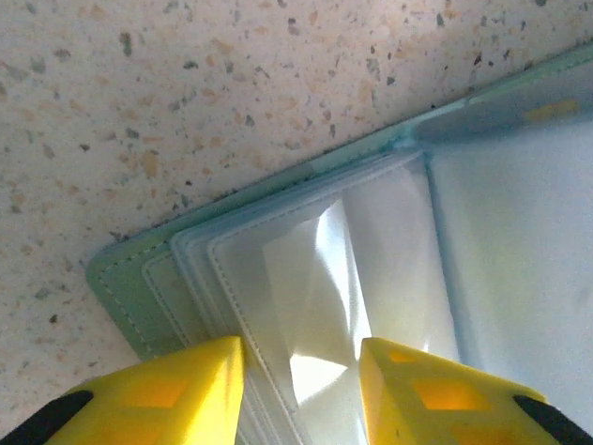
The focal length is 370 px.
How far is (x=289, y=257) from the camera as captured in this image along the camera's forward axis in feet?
0.29

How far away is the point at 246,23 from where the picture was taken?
78 mm

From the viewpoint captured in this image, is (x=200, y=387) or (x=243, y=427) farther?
(x=243, y=427)

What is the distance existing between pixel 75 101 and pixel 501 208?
10.7 cm

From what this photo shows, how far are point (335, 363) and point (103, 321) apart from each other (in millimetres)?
62

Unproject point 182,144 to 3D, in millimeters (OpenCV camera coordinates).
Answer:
(-26, -18, 82)

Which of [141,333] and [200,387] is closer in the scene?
[200,387]

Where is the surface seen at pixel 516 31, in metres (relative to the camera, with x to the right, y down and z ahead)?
(0.059, -0.051, 0.097)

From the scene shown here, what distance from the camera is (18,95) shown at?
71 mm

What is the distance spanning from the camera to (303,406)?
4.09 inches

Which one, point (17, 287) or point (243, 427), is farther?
point (243, 427)

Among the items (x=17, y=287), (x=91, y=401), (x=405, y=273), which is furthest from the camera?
(x=405, y=273)

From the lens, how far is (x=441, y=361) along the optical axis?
0.244 ft

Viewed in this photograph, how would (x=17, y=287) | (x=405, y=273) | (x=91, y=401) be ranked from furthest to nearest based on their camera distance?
(x=405, y=273) → (x=17, y=287) → (x=91, y=401)

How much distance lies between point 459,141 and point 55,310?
0.359 feet

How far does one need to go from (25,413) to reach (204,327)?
0.05 m

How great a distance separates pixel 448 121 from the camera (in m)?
0.10

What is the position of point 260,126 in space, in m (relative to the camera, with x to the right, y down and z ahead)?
(-0.009, -0.023, 0.086)

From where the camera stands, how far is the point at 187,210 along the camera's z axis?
0.287 feet

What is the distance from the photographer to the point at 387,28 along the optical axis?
8.7 centimetres

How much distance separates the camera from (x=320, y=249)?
0.09m

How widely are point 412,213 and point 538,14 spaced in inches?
2.47

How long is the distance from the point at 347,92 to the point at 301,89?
0.01m
